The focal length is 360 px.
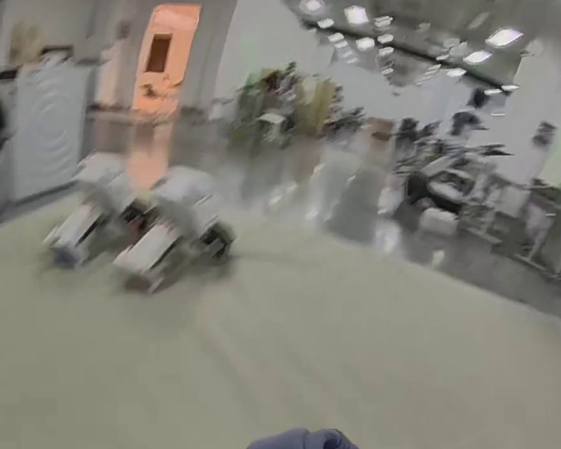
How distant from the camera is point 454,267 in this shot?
8.321 ft

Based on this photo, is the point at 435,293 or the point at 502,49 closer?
the point at 435,293

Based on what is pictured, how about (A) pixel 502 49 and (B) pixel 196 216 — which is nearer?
(B) pixel 196 216

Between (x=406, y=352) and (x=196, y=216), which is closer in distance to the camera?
(x=406, y=352)

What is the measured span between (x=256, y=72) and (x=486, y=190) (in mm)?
4815

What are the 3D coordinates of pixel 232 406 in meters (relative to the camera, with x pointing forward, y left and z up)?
(0.383, 0.061, -0.209)

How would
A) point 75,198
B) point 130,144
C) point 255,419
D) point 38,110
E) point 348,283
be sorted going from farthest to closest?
point 130,144
point 38,110
point 75,198
point 348,283
point 255,419

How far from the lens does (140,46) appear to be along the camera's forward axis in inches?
254.70

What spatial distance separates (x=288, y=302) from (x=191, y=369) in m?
0.240

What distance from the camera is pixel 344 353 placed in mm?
519

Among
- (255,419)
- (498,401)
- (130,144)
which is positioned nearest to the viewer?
(255,419)

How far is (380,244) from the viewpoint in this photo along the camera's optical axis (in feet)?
8.614

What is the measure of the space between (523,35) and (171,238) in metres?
7.577

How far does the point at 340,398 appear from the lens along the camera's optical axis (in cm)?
42.5

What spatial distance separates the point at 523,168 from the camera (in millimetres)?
4788

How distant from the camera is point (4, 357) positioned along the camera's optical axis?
372 mm

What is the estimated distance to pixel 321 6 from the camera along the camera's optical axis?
651.8cm

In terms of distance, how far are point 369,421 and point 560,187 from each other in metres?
3.871

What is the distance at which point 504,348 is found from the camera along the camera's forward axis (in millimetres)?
631

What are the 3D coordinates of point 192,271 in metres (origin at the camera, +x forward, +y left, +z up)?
(0.665, 0.165, -0.083)

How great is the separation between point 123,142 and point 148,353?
4.401 metres

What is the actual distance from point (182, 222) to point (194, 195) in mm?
54

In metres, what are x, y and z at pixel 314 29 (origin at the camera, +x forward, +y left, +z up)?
(6.636, -0.557, 3.912)
